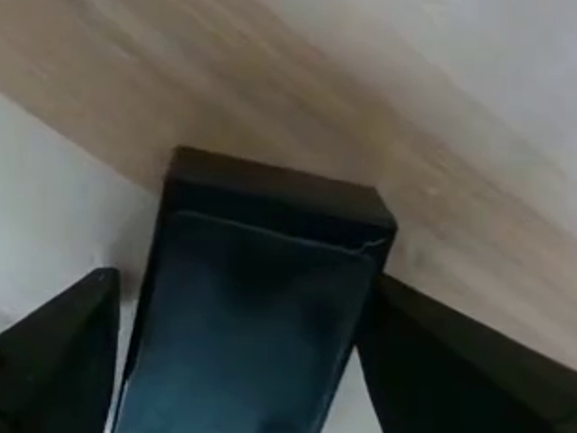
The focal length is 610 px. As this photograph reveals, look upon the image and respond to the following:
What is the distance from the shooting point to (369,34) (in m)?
0.081

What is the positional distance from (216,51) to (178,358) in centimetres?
4.2

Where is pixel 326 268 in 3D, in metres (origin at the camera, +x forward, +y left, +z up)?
(0.080, -0.004, -0.007)

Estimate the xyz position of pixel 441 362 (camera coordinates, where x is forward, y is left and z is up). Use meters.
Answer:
(0.082, -0.019, -0.018)

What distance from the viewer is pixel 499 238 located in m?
0.097

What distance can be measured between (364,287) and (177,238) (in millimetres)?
25

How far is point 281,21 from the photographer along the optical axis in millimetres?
79

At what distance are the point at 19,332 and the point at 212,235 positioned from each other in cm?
2.8

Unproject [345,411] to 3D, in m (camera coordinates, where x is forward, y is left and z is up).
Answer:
(0.108, -0.009, -0.033)

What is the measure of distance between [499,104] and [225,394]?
0.179ft

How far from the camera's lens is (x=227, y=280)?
0.079 metres

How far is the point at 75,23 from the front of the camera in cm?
7.5

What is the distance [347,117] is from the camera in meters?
0.086

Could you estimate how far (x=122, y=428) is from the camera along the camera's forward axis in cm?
8.6

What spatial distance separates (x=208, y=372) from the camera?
0.084 meters

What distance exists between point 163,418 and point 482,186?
0.056 metres

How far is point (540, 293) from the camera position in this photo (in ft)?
0.334

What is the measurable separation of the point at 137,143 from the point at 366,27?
0.112ft
